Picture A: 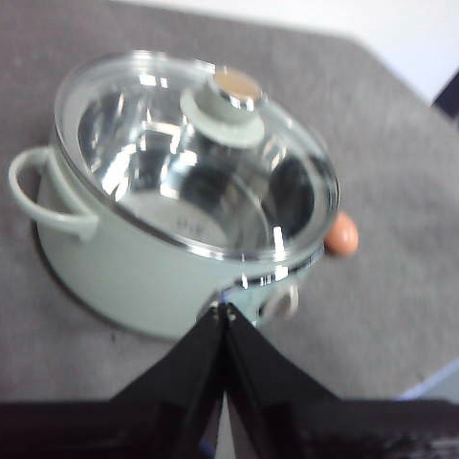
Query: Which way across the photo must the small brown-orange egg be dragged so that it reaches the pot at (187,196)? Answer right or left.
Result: left
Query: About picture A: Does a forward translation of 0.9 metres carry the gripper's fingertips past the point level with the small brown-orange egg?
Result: Yes
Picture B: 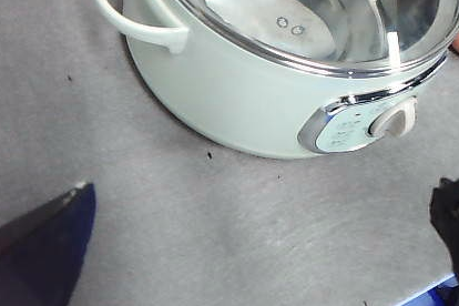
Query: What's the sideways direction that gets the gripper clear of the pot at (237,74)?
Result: right
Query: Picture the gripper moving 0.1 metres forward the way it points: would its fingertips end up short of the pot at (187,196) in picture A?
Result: Yes
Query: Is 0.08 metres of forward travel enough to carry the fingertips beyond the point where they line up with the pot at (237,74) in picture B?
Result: No
